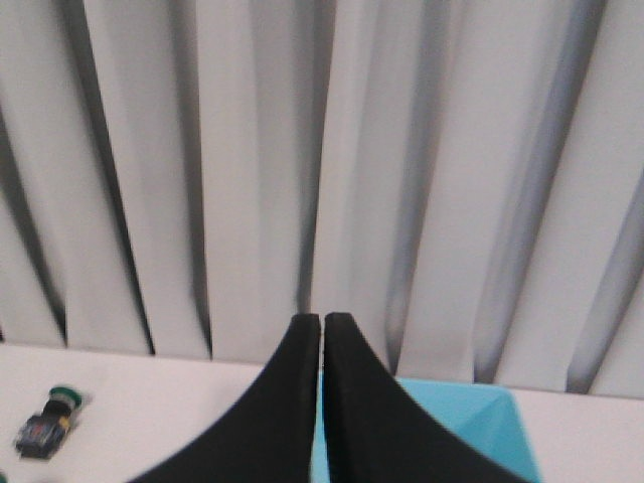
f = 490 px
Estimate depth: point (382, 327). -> Point (382, 327) sits about 24.4 inches away.
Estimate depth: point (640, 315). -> Point (640, 315) sits about 21.5 inches away.
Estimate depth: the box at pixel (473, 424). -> The box at pixel (473, 424) sits about 20.3 inches away.
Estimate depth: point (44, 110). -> Point (44, 110) sits about 19.3 inches away.
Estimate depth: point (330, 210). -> Point (330, 210) sits about 20.3 inches away.
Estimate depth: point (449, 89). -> Point (449, 89) sits about 18.5 inches away.
